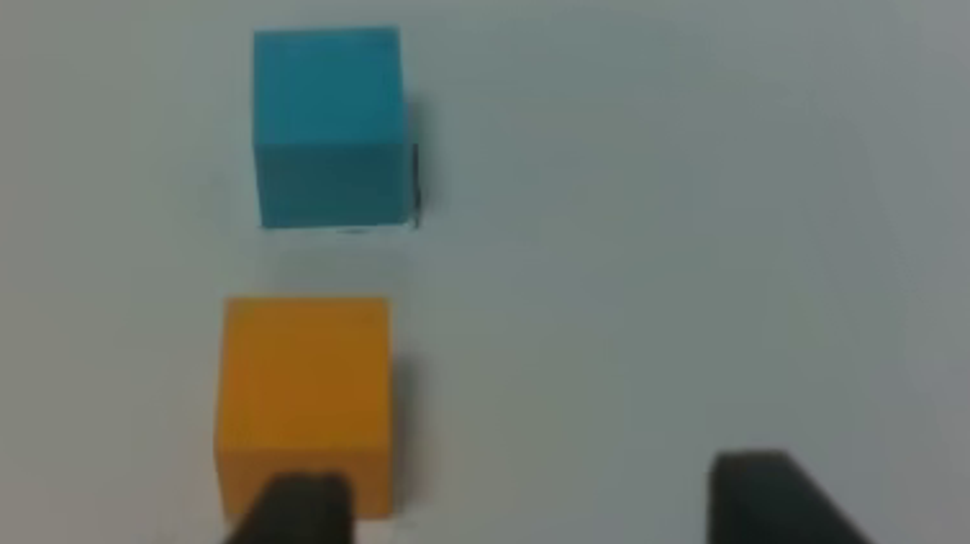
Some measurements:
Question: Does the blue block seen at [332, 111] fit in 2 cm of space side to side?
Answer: Nope.

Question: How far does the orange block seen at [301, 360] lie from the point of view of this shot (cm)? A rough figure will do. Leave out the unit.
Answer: 36

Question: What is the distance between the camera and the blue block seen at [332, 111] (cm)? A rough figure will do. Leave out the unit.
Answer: 40

